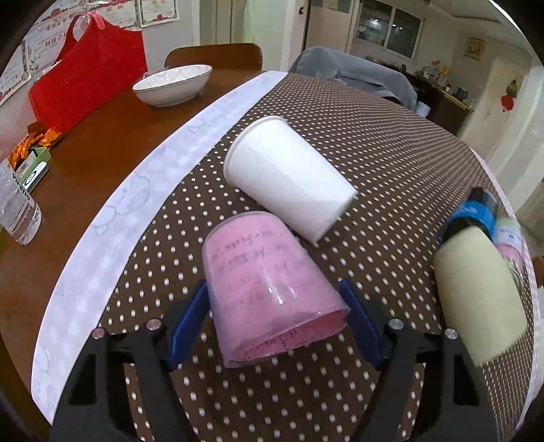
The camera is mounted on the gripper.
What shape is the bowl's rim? Round.
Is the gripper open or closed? The gripper is open, with its fingers apart around a pink cup.
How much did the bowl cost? Can't tell from the photo.
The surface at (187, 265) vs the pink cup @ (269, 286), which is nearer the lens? the pink cup @ (269, 286)
